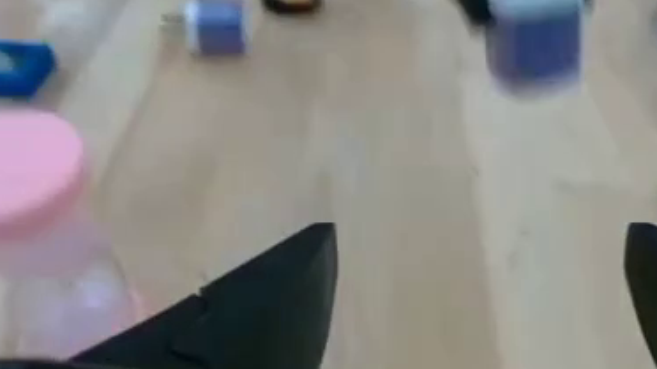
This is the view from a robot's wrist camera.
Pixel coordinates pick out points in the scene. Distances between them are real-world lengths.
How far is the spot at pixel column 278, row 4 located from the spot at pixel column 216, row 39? Approx. 2.8 in
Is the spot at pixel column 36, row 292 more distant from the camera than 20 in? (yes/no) No
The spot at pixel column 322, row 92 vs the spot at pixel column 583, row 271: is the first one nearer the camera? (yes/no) No
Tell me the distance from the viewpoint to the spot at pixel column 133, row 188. Approx. 11.9 in
